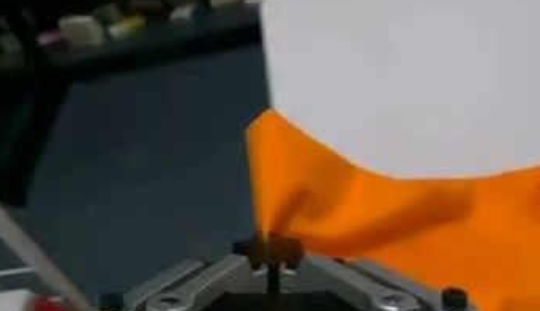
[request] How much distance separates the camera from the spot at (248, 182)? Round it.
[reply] 151 cm
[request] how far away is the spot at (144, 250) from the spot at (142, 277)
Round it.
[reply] 8 cm
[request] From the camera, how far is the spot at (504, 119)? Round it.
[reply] 40 cm
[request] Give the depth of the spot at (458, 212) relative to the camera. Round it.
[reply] 32 cm
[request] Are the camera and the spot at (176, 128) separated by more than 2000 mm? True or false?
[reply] false
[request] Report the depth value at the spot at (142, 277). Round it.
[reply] 137 cm
